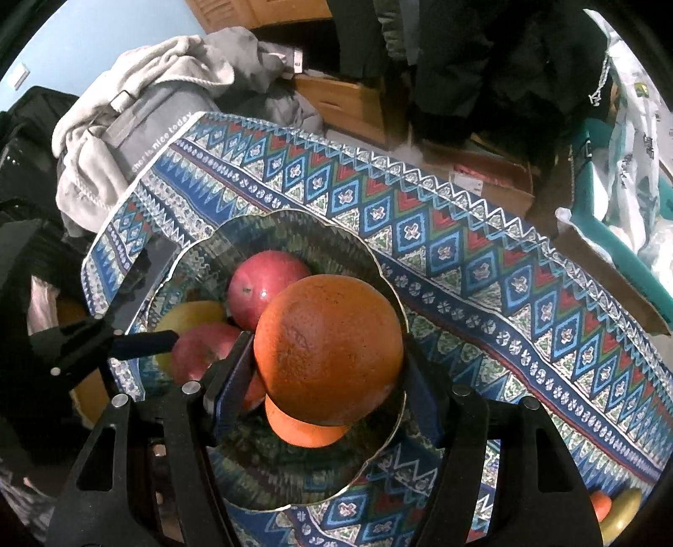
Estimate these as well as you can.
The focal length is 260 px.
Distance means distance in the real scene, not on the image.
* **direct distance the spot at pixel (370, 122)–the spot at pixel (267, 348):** 71 centimeters
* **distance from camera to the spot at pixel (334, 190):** 25 centimeters
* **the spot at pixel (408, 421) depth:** 15 centimeters
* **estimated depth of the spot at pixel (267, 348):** 9 centimeters
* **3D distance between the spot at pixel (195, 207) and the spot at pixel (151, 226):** 9 centimeters
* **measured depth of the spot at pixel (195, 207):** 31 centimeters
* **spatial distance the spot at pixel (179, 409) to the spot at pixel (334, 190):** 23 centimeters
